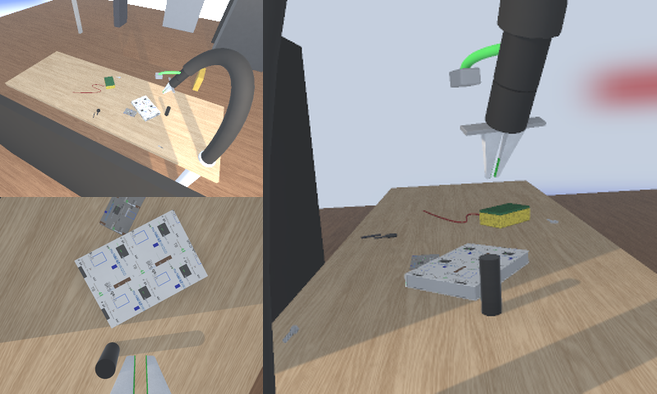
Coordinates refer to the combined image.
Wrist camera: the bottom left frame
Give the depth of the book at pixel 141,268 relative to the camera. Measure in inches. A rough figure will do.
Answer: ~11 inches
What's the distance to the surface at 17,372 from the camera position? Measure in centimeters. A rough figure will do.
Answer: ~31 centimeters
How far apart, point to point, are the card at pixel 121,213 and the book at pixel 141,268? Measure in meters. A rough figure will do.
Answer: ~0.11 meters
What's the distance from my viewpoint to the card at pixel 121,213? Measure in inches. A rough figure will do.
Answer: ~12 inches
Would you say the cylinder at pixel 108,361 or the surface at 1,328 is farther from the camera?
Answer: the surface at 1,328
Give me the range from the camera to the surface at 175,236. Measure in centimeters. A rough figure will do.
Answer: ~28 centimeters
